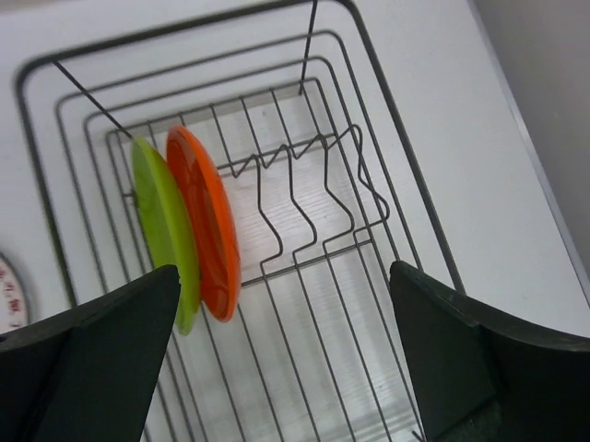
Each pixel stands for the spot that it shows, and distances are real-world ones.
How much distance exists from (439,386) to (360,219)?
0.274 metres

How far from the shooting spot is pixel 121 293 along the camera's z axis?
0.358ft

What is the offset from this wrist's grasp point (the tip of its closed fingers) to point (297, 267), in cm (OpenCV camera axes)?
(0.6, 2.3, 20.3)

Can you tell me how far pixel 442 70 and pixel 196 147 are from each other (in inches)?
12.08

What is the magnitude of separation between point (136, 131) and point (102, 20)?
0.123 m

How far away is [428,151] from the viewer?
384 millimetres

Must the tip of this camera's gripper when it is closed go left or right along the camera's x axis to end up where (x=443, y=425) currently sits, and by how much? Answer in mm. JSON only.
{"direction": "right", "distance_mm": 44}

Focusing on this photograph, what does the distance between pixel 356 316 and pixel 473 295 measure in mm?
124

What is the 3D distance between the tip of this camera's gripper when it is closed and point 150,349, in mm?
57

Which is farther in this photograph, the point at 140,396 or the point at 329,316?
the point at 329,316

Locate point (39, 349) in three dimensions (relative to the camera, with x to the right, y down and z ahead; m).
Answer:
(-0.050, 0.024, 0.070)

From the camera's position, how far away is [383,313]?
0.355 meters

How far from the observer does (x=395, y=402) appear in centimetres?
34.7

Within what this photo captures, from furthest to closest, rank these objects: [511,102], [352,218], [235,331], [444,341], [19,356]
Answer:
[511,102] > [352,218] > [235,331] > [444,341] > [19,356]

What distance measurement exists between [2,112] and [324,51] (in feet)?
1.062

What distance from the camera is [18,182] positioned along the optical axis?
1.112 feet

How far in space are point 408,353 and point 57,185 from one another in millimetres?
353

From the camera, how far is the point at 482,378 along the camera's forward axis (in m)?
0.074

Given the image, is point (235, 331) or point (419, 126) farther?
point (419, 126)

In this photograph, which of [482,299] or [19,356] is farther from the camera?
[482,299]

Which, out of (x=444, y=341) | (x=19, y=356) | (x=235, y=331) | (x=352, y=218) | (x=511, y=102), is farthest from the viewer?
(x=511, y=102)

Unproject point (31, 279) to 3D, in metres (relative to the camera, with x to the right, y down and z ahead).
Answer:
(-0.242, 0.051, 0.329)

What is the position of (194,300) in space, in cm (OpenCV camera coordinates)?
(-6.6, 5.0, 23.6)

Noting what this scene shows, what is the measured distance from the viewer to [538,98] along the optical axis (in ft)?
1.354

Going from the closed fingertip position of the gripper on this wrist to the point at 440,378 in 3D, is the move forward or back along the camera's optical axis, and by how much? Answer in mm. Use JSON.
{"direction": "back", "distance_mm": 52}

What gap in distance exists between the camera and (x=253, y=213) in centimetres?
35.7

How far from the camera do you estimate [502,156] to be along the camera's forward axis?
392 mm
